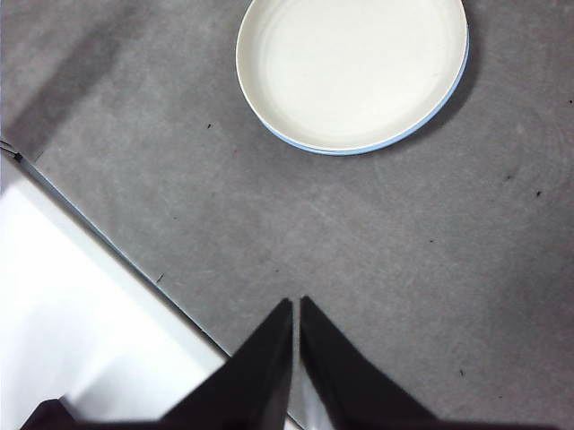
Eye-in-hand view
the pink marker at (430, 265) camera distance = no pink marker in view
